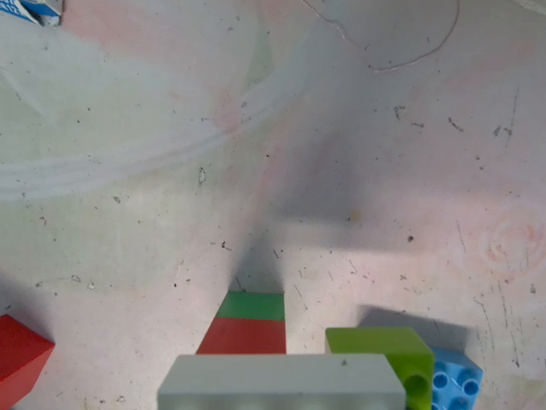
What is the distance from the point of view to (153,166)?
0.189m

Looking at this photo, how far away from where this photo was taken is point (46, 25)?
0.188 m

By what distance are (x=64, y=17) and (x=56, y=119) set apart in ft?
0.164

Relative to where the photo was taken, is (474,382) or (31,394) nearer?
(474,382)

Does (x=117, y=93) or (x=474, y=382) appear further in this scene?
(x=117, y=93)

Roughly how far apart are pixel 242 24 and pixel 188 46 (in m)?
0.031

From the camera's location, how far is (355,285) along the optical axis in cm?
18.7

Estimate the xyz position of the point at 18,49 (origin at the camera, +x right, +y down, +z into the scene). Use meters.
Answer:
(-0.139, -0.078, 0.189)

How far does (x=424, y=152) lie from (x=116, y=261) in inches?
7.19

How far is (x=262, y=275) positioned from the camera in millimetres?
188

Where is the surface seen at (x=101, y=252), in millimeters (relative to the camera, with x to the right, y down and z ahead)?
(-98, 26, 190)

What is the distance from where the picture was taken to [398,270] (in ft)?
0.611

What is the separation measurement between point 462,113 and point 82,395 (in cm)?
26.5

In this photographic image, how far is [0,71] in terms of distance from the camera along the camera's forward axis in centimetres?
19.0

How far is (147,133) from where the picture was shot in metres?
0.189

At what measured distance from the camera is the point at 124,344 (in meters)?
0.190

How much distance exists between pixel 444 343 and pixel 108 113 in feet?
0.741

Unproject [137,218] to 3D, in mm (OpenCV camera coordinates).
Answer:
(-77, 8, 189)

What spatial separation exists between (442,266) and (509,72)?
10.3 cm

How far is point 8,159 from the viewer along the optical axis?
190mm
